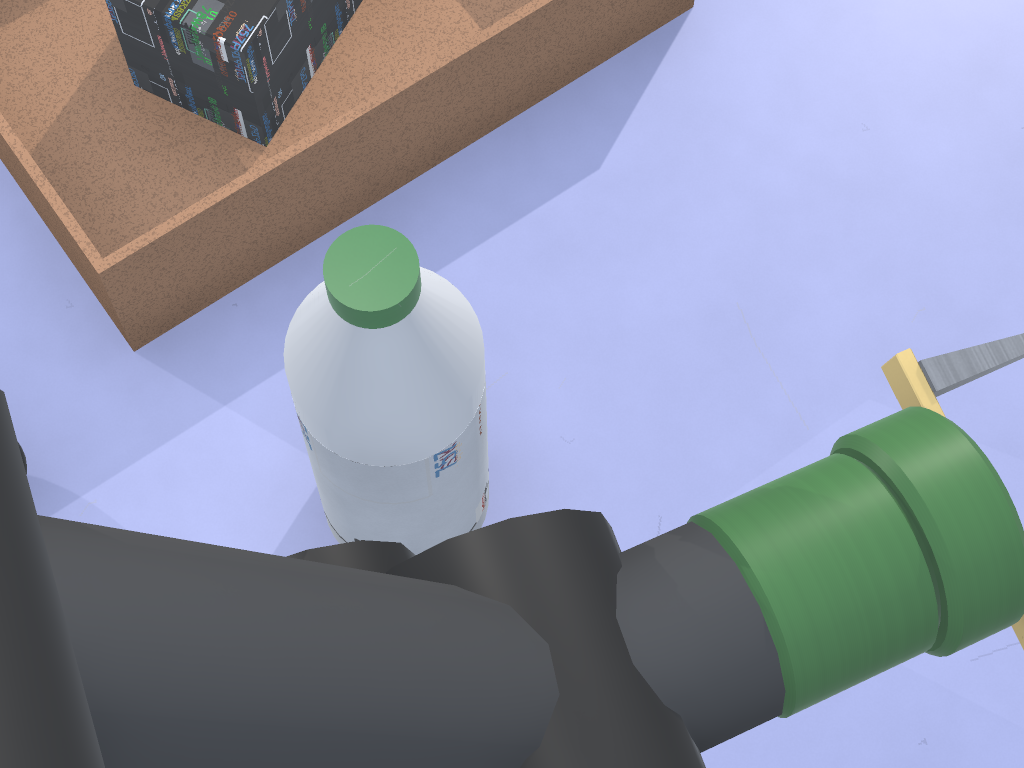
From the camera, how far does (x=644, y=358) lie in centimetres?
80.4

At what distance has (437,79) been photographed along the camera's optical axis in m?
0.779

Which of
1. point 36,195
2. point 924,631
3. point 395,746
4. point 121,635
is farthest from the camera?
point 36,195

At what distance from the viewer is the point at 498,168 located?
33.07 inches

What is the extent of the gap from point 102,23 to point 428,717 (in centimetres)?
47.3

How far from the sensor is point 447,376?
0.627 meters

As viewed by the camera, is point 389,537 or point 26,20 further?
point 26,20

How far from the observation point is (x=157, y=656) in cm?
43.5

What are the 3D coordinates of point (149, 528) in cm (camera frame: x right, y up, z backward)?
(-14.8, -5.9, -77.5)

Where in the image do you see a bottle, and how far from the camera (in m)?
(391, 394), 0.618 m

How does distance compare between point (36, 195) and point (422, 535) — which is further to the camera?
point (36, 195)

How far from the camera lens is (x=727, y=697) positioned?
568 mm

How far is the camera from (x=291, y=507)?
0.778 m

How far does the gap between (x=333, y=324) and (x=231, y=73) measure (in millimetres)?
223

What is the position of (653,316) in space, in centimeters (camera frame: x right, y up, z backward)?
(6.1, 2.9, -81.2)

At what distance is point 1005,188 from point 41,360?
426mm

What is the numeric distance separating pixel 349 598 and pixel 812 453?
0.337m

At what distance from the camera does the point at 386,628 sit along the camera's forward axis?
1.633ft
